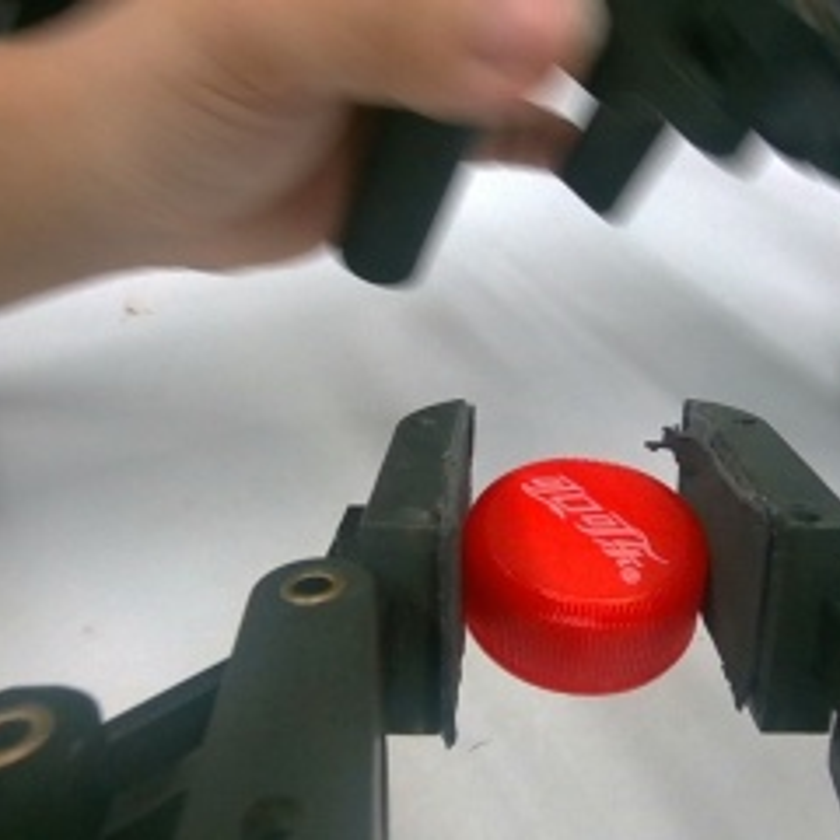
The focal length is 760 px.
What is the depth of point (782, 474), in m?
0.082
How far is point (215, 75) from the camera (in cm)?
13.5
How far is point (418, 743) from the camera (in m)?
0.169
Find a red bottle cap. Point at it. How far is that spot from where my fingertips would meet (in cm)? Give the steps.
Where the fingertips would meet: at (570, 463), depth ≈ 11.2 cm
Red bottle cap: at (582, 568), depth ≈ 8.4 cm
Ahead = object depth − fingertip depth = 8.4 − 11.2 = -2.8 cm
Right of the fingertips ≈ -0.1 cm
Down from the fingertips ≈ 1.0 cm
Total distance = √(ahead² + right² + down²) = √((-2.8)² + (-0.1)² + 1.0²) = 3.0 cm
